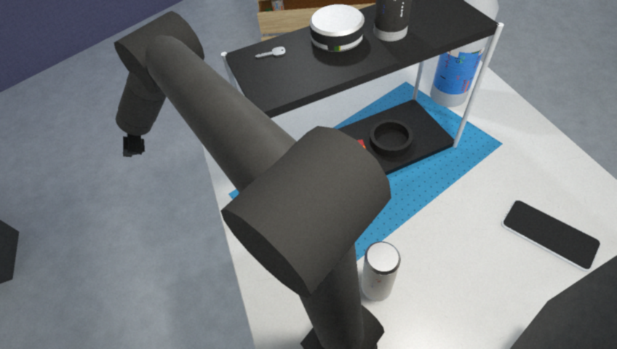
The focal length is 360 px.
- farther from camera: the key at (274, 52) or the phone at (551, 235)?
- The phone.
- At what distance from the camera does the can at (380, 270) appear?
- About 51.3 cm.
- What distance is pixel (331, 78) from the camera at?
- About 52.2 cm.
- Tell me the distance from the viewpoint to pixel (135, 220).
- About 171.0 cm.
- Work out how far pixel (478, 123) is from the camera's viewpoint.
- About 83.8 cm.
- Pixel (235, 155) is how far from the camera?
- About 27.4 cm.
